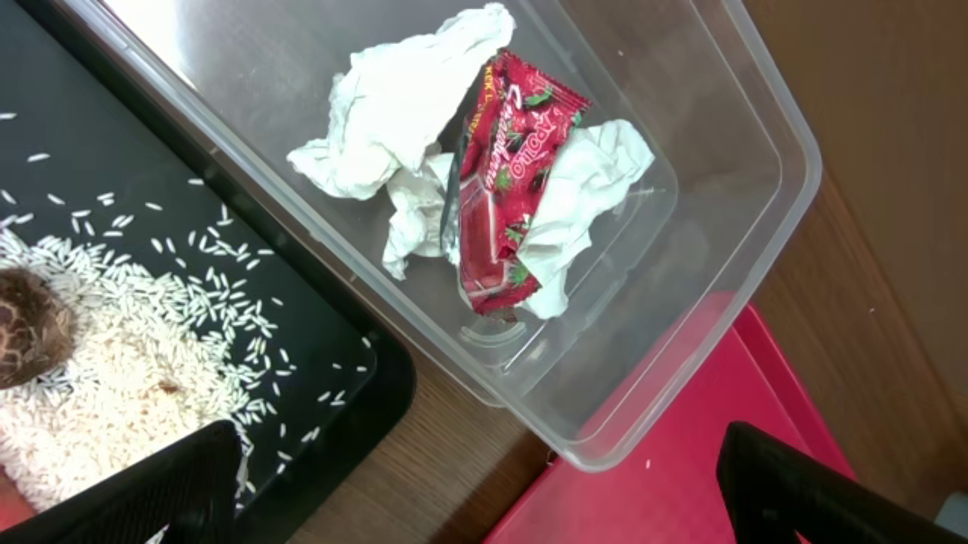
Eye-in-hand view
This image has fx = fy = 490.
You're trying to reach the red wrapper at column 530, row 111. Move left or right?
right
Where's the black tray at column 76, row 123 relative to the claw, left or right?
left
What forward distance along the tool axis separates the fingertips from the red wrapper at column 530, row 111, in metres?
0.181 metres
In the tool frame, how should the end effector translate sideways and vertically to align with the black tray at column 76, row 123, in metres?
0.169 metres left / 0.040 metres up
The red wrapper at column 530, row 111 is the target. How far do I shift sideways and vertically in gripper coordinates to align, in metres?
0.023 metres right / 0.038 metres up
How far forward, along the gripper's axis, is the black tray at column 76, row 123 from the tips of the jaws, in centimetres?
13.7 centimetres
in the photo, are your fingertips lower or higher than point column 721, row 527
higher
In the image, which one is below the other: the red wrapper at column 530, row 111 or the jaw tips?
the jaw tips
